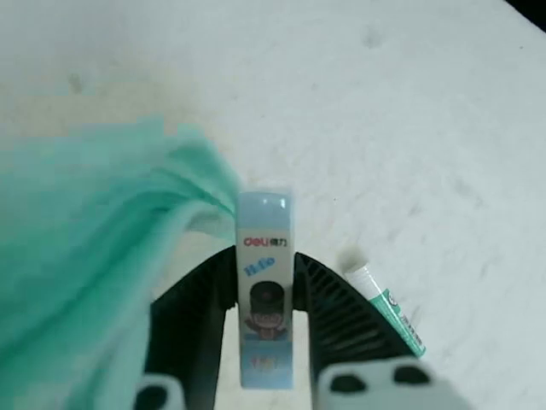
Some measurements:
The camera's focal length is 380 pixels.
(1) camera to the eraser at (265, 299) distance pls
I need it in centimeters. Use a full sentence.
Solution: The eraser at (265, 299) lies at roughly 12.6 centimeters from the camera.
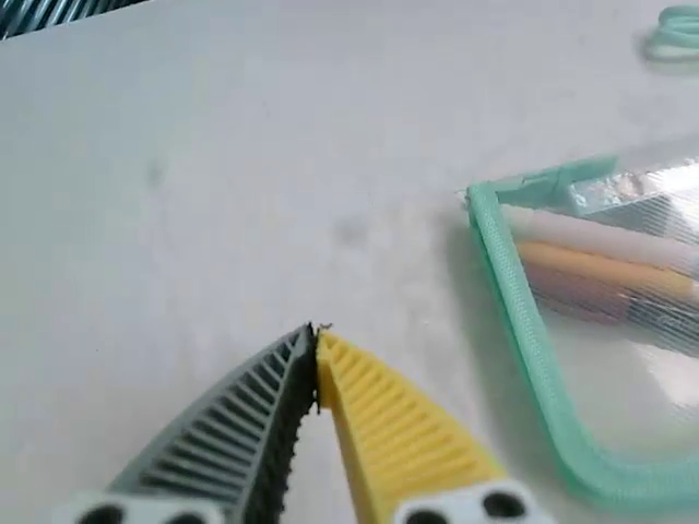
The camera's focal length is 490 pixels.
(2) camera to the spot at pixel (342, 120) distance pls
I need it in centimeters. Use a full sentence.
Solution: The spot at pixel (342, 120) lies at roughly 28.7 centimeters from the camera.
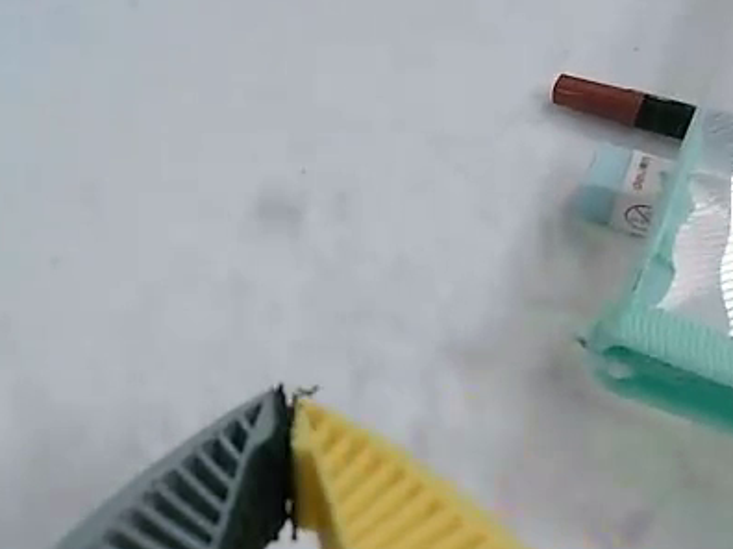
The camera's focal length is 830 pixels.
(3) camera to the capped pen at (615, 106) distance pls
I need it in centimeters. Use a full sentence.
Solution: The capped pen at (615, 106) lies at roughly 25.1 centimeters from the camera.
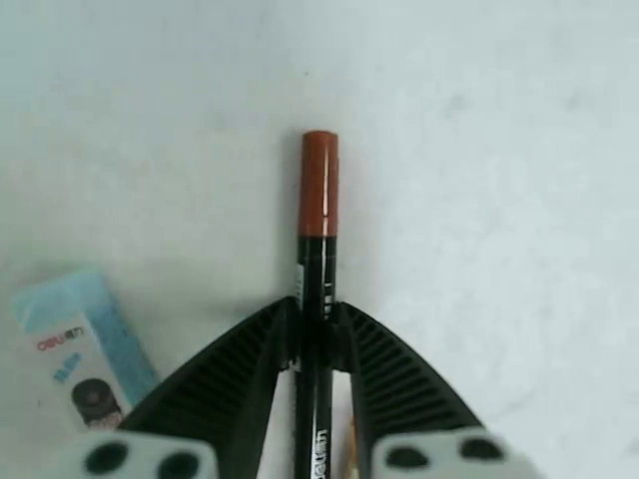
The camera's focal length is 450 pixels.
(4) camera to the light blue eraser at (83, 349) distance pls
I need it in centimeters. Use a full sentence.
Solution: The light blue eraser at (83, 349) lies at roughly 11.6 centimeters from the camera.
